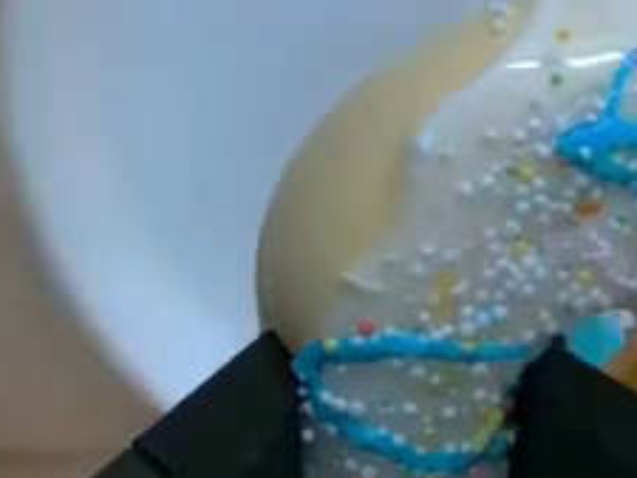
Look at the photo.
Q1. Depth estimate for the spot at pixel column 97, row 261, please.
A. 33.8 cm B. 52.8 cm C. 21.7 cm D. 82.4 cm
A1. C

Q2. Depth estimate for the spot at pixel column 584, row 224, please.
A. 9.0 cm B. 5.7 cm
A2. A

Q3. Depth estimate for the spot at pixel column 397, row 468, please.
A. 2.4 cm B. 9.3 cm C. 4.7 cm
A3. B

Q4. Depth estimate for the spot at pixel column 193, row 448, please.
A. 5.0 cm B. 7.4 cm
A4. B

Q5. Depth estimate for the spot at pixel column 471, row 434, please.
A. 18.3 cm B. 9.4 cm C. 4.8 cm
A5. B

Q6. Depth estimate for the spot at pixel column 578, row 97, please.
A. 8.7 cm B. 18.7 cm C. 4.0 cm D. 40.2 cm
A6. A

